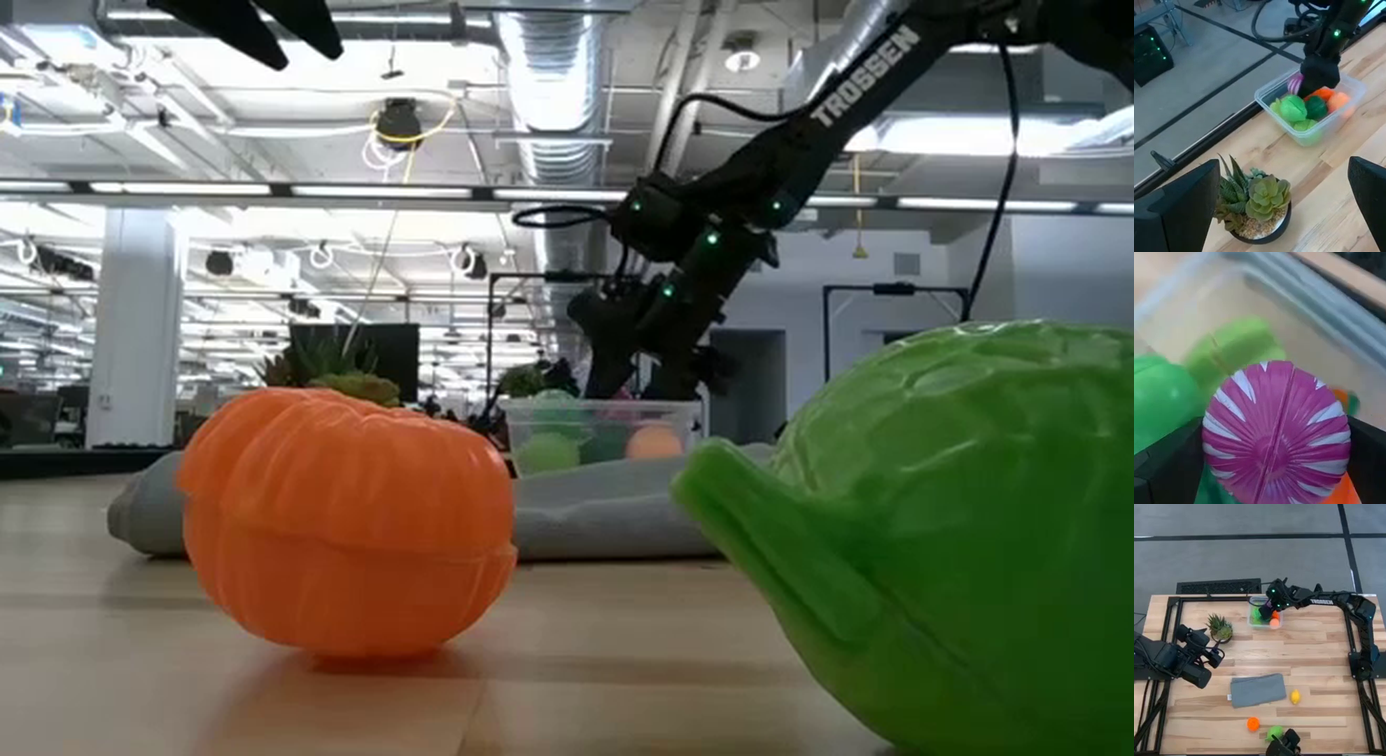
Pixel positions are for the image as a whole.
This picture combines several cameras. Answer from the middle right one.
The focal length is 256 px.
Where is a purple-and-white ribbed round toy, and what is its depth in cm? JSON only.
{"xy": [1276, 438], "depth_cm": 8.4}
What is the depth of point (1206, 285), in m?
0.204
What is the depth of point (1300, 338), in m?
0.174
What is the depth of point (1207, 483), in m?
0.117
